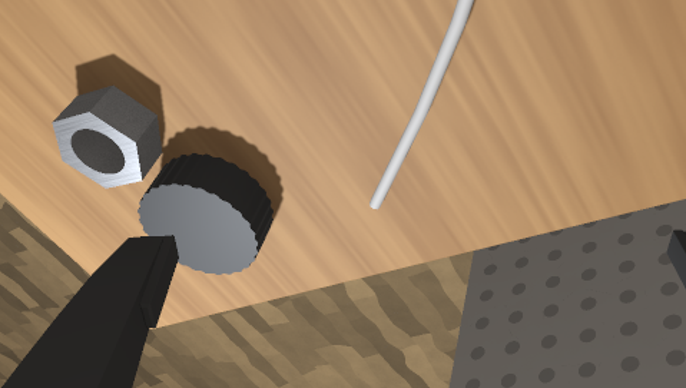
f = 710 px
Prompt: Please report the distance between the lens and the point at x=414, y=93.
Response: 9.0 inches.

Prompt: Nearer to camera: the nut seen at x=98, y=149, or the point at x=556, y=365?
Response: The nut seen at x=98, y=149.

Prompt: I'm wondering how far the nut seen at x=98, y=149 is from the cap seen at x=208, y=212.
Response: 2.0 inches.

Prompt: The cap seen at x=208, y=212 and the point at x=582, y=245: which is further from the camera?
Response: The point at x=582, y=245.

Prompt: Along the camera's optical axis, how much farther is the point at x=448, y=277 than the point at x=417, y=103?
Response: 50.0 inches.

Prompt: Check whether the distance from the camera to the point at x=83, y=65 exceeds 5 inches.
Response: Yes.

